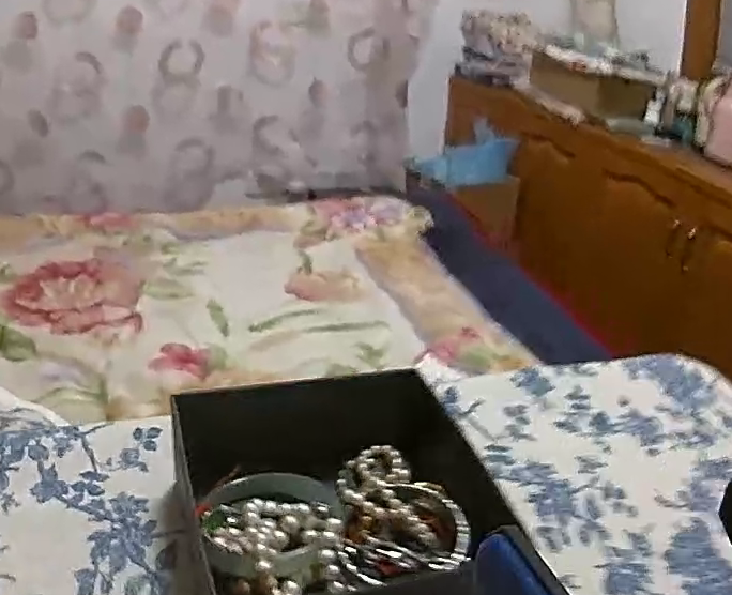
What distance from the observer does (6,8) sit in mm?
1631

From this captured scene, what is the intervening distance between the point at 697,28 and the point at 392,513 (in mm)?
2055

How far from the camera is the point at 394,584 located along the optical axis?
8.58 inches

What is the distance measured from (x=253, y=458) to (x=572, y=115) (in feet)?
5.71

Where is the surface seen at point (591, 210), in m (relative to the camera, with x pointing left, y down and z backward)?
(-0.642, -0.248, -1.776)

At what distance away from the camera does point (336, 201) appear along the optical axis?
1.57 meters

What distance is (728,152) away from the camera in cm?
155.4

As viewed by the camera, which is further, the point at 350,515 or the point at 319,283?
the point at 319,283

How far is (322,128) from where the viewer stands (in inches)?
87.12

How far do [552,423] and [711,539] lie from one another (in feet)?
0.43

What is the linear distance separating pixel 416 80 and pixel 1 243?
62.90 inches

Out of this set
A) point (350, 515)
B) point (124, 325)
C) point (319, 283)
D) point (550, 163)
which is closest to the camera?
point (350, 515)

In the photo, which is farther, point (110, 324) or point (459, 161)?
point (459, 161)

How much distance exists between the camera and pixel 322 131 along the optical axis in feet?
7.26

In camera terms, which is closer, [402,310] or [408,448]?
[408,448]

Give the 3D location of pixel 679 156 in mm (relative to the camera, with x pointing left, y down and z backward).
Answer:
(-848, -377, -1591)

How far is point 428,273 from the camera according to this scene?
1.29 m

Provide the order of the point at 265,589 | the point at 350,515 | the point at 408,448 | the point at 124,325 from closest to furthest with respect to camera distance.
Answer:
the point at 265,589, the point at 350,515, the point at 408,448, the point at 124,325

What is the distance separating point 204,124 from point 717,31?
1708 mm

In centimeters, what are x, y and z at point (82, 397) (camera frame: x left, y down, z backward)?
(36.5, 12.9, -79.2)

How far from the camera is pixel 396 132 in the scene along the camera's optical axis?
230.7 centimetres

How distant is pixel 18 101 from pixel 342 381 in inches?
74.27

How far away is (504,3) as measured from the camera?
2303mm
